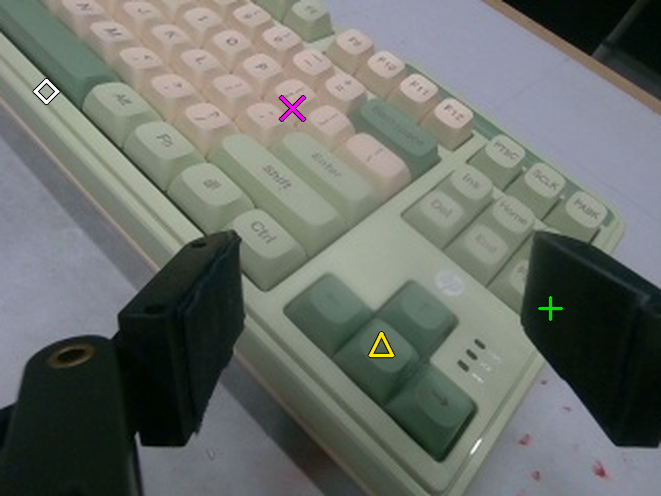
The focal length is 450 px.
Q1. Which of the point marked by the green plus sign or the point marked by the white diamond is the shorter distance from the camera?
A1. Of the two, the point marked by the green plus sign and the point marked by the white diamond, the one nearest the camera is the point marked by the green plus sign.

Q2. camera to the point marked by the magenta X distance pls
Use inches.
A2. The point marked by the magenta X appears at a camera distance of 6.8 in.

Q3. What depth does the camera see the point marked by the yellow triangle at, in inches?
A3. The distance between the lens and the point marked by the yellow triangle is 4.7 in.

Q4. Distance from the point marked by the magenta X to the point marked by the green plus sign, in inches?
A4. From the point marked by the green plus sign to the point marked by the magenta X it is 4.8 in.

